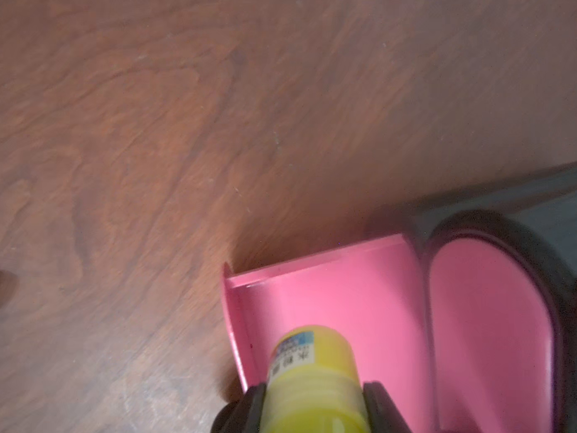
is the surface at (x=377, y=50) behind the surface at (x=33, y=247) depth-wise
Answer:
Yes
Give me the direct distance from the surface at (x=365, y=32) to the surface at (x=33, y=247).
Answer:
Approximately 216 mm
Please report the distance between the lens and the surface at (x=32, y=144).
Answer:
Approximately 150 mm
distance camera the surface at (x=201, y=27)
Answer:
Approximately 160 mm
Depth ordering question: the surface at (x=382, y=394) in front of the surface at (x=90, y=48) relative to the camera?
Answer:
Yes
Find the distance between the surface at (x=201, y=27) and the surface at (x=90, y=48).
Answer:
Approximately 54 mm
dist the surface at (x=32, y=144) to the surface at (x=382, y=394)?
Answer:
Approximately 185 mm
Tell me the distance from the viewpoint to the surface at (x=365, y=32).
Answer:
Approximately 178 mm
